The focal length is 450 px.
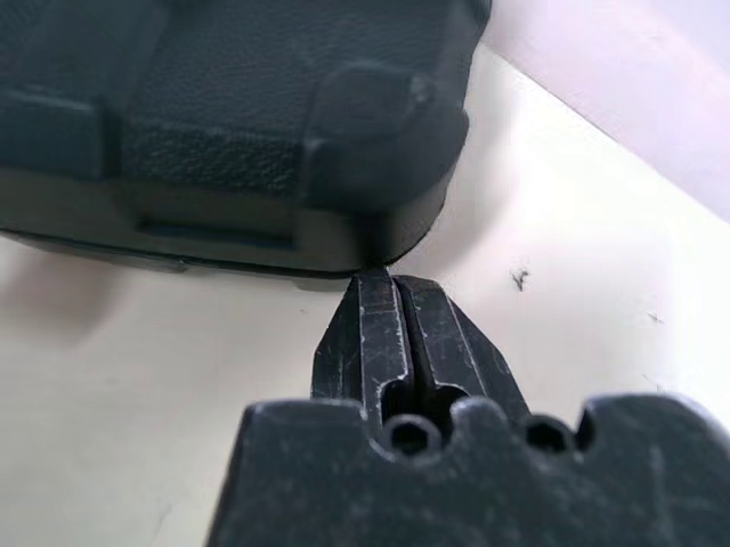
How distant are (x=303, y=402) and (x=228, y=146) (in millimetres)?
43

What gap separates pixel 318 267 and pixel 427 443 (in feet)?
0.17

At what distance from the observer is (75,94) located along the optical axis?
0.235ft

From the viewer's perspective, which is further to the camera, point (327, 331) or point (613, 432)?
point (327, 331)

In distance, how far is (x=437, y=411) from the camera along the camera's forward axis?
0.217 ft

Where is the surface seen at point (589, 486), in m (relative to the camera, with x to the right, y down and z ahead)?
(0.025, 0.023, 0.048)

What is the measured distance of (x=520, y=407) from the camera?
0.06 metres

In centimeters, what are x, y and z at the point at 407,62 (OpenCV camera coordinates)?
(0.9, -3.9, 8.3)

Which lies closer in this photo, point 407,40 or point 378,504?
point 378,504

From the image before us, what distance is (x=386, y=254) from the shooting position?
0.315ft

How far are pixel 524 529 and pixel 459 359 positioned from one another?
0.092ft

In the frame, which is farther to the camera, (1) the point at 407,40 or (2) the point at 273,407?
(1) the point at 407,40

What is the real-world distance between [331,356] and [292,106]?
0.138 ft

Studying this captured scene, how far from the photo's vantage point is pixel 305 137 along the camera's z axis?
7.4 centimetres

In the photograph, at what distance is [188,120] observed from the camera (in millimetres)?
74

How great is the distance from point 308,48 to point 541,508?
8.0cm

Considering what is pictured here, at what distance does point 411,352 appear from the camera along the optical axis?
74 millimetres

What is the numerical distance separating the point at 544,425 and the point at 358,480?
0.085 ft

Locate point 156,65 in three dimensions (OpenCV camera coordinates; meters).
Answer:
(-0.035, -0.036, 0.077)

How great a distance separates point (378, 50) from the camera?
0.08m

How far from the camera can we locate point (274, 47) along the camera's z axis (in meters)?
0.08
